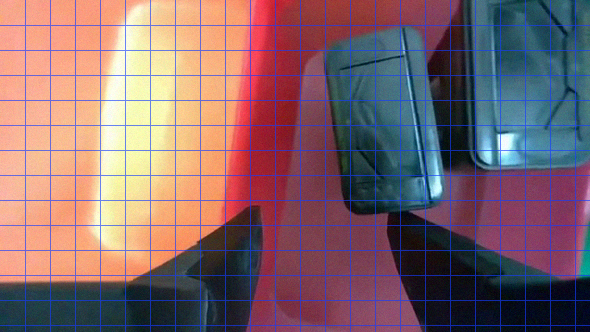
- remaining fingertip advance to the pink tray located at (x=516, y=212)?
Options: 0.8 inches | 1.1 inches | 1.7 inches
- 1.7 inches
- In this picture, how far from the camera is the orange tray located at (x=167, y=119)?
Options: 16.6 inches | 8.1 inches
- 8.1 inches
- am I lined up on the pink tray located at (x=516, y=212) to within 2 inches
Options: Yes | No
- No
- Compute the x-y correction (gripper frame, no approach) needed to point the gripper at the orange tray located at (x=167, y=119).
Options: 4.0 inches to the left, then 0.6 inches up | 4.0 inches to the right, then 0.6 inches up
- 4.0 inches to the left, then 0.6 inches up
